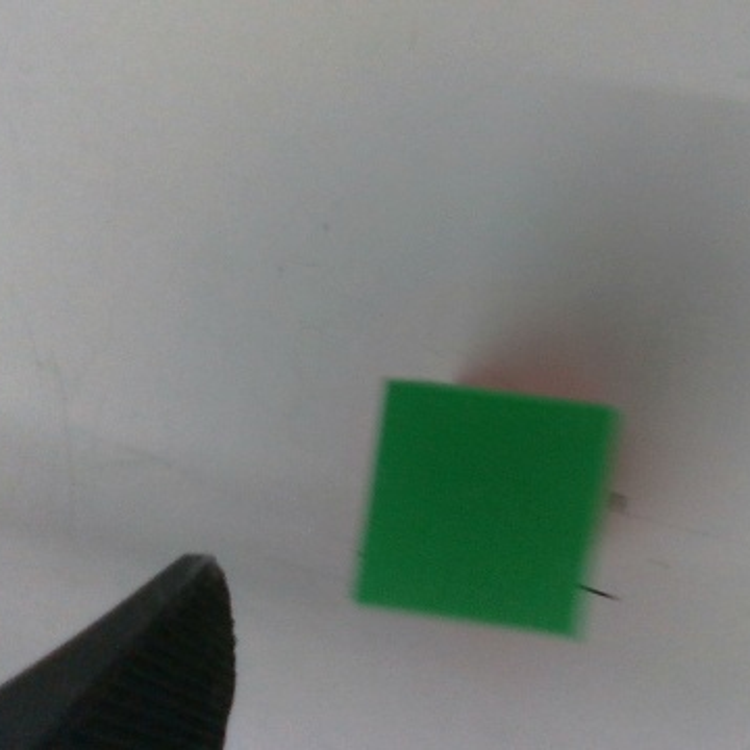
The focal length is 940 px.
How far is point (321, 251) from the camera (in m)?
0.306
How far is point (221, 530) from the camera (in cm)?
31.6
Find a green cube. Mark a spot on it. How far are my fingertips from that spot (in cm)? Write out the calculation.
Where the fingertips would meet: at (521, 624), depth ≈ 11.9 cm
Green cube: at (486, 501), depth ≈ 20.9 cm
Forward = object depth − fingertip depth = 20.9 − 11.9 = 9.0 cm
Right of the fingertips ≈ -0.3 cm
Down from the fingertips ≈ -0.3 cm
Distance = √(forward² + right² + down²) = √(9.0² + (-0.3)² + (-0.3)²) = 9.0 cm
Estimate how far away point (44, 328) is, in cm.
31.5
